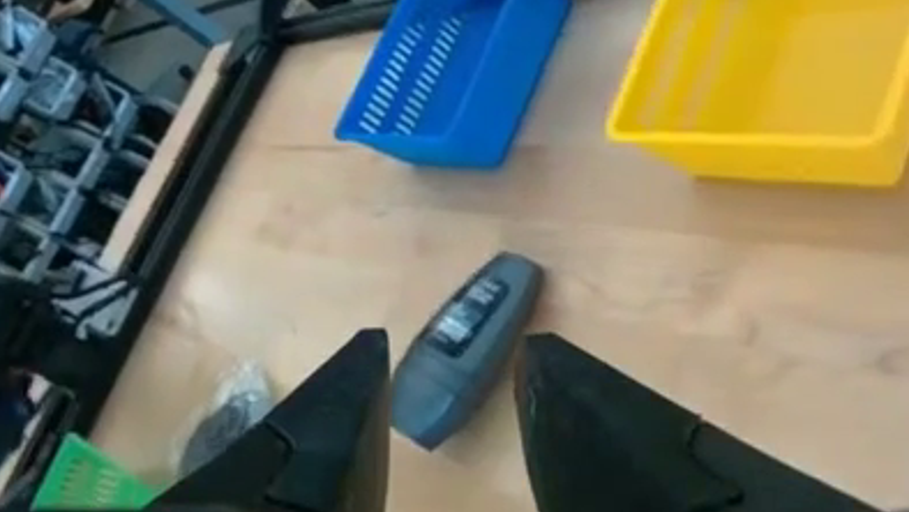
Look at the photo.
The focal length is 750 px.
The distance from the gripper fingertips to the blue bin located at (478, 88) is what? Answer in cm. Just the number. 33.6
